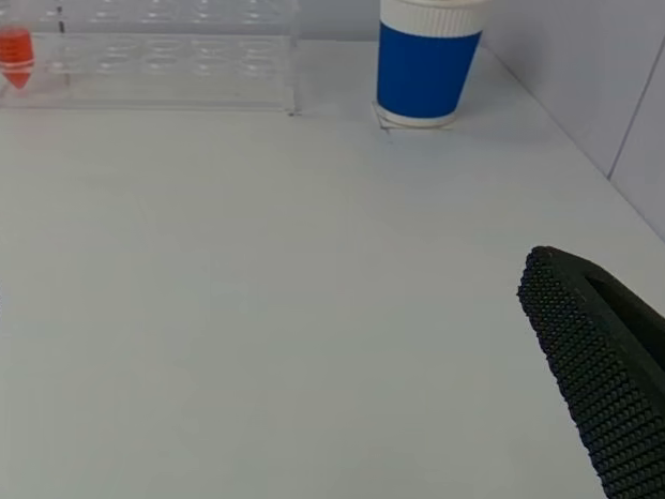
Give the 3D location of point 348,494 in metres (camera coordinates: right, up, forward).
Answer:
(0.005, -0.091, 0.259)

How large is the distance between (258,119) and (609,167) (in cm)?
23.9

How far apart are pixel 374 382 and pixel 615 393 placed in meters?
0.21

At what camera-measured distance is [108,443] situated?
26.2 cm

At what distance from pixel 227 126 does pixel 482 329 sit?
25.2cm

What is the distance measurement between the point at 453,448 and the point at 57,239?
0.24 meters

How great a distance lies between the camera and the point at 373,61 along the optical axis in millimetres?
650

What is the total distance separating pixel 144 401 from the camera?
28.3 cm

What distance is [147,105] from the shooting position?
1.735 ft

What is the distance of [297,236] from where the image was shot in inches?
15.82

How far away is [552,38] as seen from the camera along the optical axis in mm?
579

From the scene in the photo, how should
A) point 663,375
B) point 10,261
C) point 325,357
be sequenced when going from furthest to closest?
point 10,261 > point 325,357 > point 663,375

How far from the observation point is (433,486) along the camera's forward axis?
26.8cm

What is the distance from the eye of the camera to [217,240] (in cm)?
38.9

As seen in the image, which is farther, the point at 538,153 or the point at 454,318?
the point at 538,153

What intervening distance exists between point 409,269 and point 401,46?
0.19m

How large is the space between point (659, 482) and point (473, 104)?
51.8 cm

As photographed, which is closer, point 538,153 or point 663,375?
point 663,375

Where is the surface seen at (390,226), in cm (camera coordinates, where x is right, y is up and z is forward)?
(3.1, 1.3, 42.1)

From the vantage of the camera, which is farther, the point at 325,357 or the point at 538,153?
the point at 538,153

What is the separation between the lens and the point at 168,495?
0.25 metres

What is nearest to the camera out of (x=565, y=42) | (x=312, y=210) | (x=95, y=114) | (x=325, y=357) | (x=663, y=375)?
(x=663, y=375)

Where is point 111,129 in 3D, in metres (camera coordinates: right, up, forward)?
(-0.159, 0.087, 0.491)
